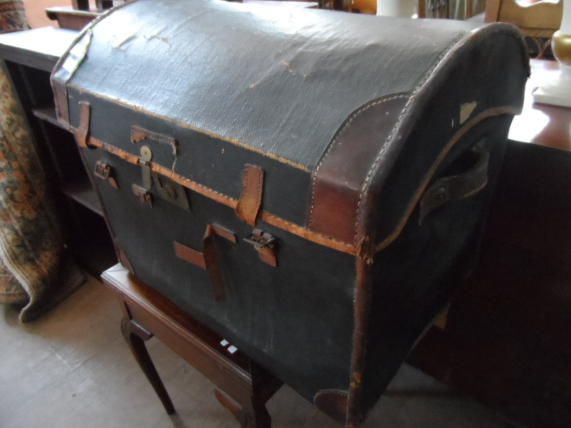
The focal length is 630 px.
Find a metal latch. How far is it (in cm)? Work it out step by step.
Location: (146, 166)
Opposite edges: (145, 145), (147, 190)
Span in the image = √((147 - 145)² + (190 - 145)²) = 45 px
True span ≈ 8.1 cm
Distance from the camera = focal length · true span / span in the image = 630 · 8.1 / 45 = 113.4 cm
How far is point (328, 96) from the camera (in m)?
0.953
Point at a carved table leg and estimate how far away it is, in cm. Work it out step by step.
Location: (145, 359)
Opposite edges: (125, 317), (171, 414)
Span in the image = √((171 - 125)² + (414 - 317)²) = 107 px
True span ≈ 27.8 cm
Distance from the camera = focal length · true span / span in the image = 630 · 27.8 / 107 = 163.7 cm
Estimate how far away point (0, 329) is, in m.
2.272
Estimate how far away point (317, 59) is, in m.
1.005
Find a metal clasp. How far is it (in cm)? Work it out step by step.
Location: (264, 246)
Opposite edges: (253, 230), (276, 265)
Span in the image = √((276 - 253)² + (265 - 230)²) = 42 px
True span ≈ 6.8 cm
Distance from the camera = focal length · true span / span in the image = 630 · 6.8 / 42 = 102.0 cm
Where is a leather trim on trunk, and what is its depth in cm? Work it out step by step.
Location: (351, 166)
Opposite edges: (319, 233), (386, 96)
Span in the image = √((386 - 319)² + (233 - 96)²) = 153 px
True span ≈ 21.4 cm
Distance from the camera = focal length · true span / span in the image = 630 · 21.4 / 153 = 88.1 cm
